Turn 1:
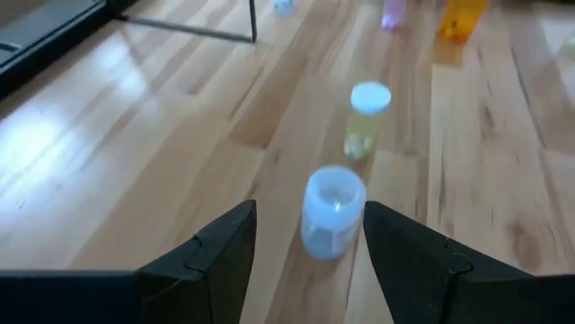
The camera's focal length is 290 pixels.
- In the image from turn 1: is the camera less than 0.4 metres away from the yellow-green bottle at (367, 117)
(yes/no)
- Yes
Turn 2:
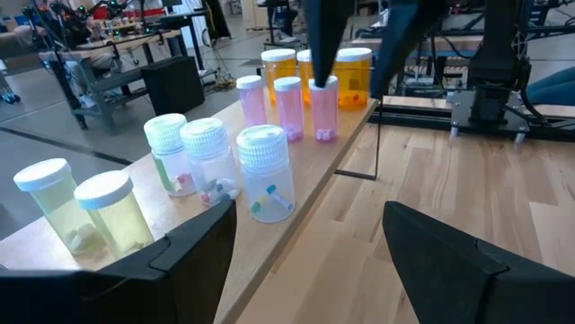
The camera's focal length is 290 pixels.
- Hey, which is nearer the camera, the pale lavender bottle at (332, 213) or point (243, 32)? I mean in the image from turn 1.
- The pale lavender bottle at (332, 213)
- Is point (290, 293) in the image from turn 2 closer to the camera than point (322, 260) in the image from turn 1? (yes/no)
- No
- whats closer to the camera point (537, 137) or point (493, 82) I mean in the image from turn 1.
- Point (537, 137)
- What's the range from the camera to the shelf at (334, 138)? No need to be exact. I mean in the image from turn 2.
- Approximately 0.30 metres
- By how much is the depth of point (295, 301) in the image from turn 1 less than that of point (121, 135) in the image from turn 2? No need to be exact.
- 2.89 metres
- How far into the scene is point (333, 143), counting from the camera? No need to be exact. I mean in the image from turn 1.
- Approximately 0.25 metres
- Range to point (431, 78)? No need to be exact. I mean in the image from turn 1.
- Approximately 0.31 metres
